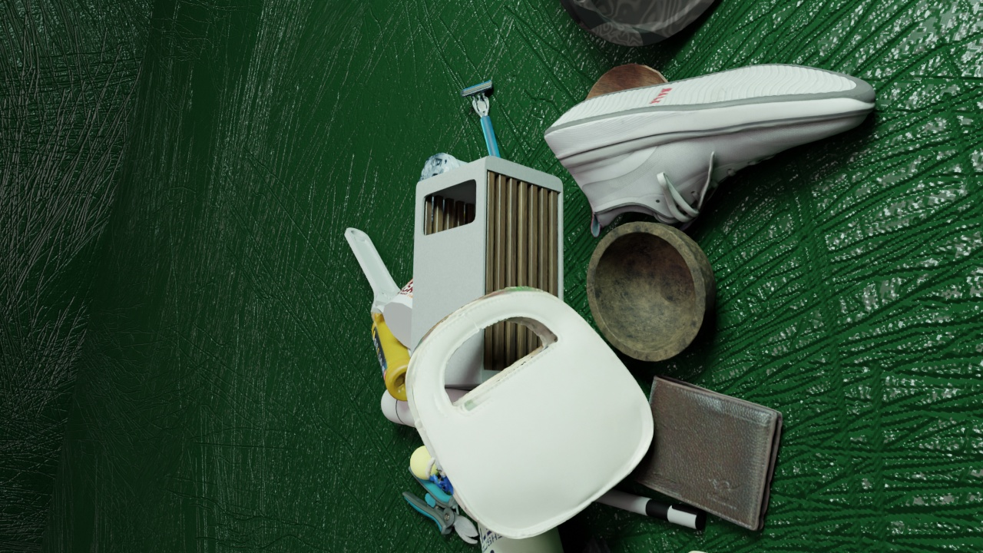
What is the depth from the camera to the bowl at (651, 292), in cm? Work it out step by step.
Edges: (650, 221), (650, 361)
True size across the view ~ 12.4 cm
Apparent size = 361 - 221 = 140 px
Focal length ~ 700 px
Depth = focal length * true size / apparent size = 700 * 12.4 / 140 = 62.0 cm
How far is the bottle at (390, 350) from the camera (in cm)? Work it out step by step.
Edges: (381, 312), (404, 401)
True size across the view ~ 11.6 cm
Apparent size = sqrt((404 - 381)**2 + (401 - 312)**2) = 92 px
Depth = focal length * true size / apparent size = 700 * 11.6 / 92 = 88.3 cm
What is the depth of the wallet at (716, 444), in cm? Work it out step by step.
Edges: (648, 398), (780, 438)
True size across the view ~ 11.5 cm
Apparent size = sqrt((780 - 648)**2 + (438 - 398)**2) = 138 px
Depth = focal length * true size / apparent size = 700 * 11.5 / 138 = 58.3 cm
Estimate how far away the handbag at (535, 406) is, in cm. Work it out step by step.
Edges: (455, 310), (587, 507)
True size across the view ~ 21.3 cm
Apparent size = sqrt((587 - 455)**2 + (507 - 310)**2) = 237 px
Depth = focal length * true size / apparent size = 700 * 21.3 / 237 = 62.9 cm
